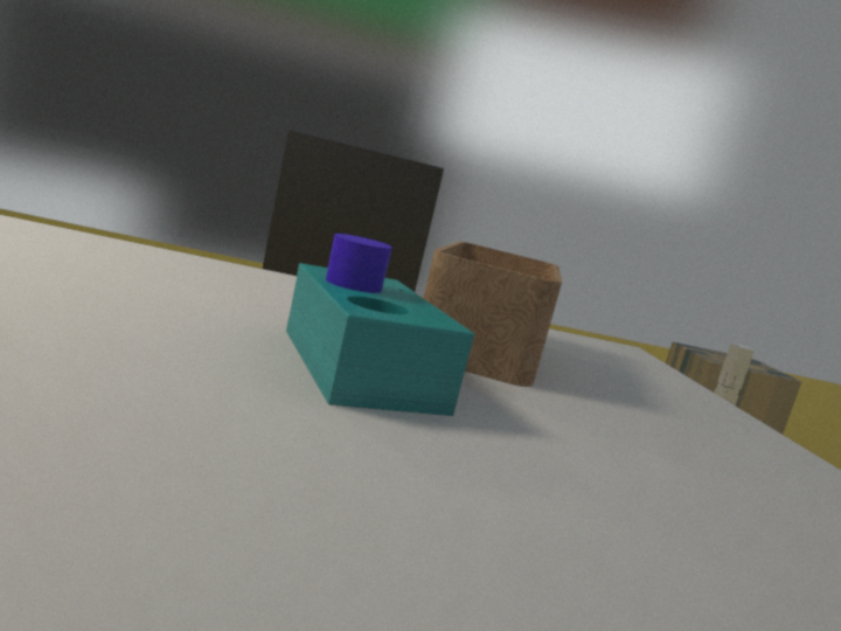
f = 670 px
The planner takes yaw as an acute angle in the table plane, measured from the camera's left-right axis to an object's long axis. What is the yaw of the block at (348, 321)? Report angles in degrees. around 69 deg
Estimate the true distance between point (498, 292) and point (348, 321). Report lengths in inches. around 5.6 inches
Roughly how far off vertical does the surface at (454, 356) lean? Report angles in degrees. around 0 deg
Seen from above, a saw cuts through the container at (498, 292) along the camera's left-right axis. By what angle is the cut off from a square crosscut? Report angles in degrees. around 8 deg
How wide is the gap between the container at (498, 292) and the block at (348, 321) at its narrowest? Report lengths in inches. around 0.6 inches
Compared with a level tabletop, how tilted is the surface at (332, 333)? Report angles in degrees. around 90 deg
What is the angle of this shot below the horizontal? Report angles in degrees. around 11 deg
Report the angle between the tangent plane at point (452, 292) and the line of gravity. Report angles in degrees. around 0 deg
